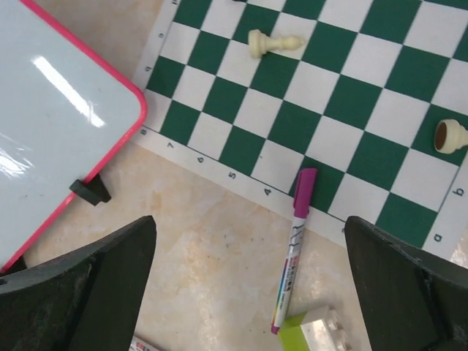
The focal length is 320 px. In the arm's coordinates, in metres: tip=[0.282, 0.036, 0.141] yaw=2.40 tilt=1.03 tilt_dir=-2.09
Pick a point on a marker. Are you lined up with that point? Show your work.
Marker: pixel (307, 175)
Where the gripper would land, going straight down: (302, 219)
Error right in the picture ~ 0.004 m
Error up in the picture ~ 0.035 m
Picture right, in the arm's axes = (cos(yaw), sin(yaw)) = (cos(2.40), sin(2.40)) = (-0.737, 0.675)
Picture up, in the arm's axes = (-sin(yaw), cos(yaw)) = (-0.675, -0.737)
Move = error right * picture right + error up * picture up = 0.004 * (-0.737, 0.675) + 0.035 * (-0.675, -0.737) = (-0.027, -0.023) m
Goal = tip + move = (0.282, 0.036) + (-0.027, -0.023) = (0.255, 0.013) m
Length of the move = sqrt((-0.027)**2 + (-0.023)**2) = 0.035 m
Lined up (within 0.02 m)? 0.035 >= 0.02, so no
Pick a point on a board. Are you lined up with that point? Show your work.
Board: pixel (335, 106)
Where the gripper would land, going straight down: (302, 219)
Error right in the picture ~ 0.027 m
Error up in the picture ~ 0.094 m
Picture right, in the arm's axes = (cos(yaw), sin(yaw)) = (cos(2.40), sin(2.40)) = (-0.737, 0.675)
Picture up, in the arm's axes = (-sin(yaw), cos(yaw)) = (-0.675, -0.737)
Move = error right * picture right + error up * picture up = 0.027 * (-0.737, 0.675) + 0.094 * (-0.675, -0.737) = (-0.083, -0.051) m
Goal = tip + move = (0.282, 0.036) + (-0.083, -0.051) = (0.199, -0.015) m
Length of the move = sqrt((-0.083)**2 + (-0.051)**2) = 0.097 m
Lined up (within 0.02 m)? 0.097 >= 0.02, so no
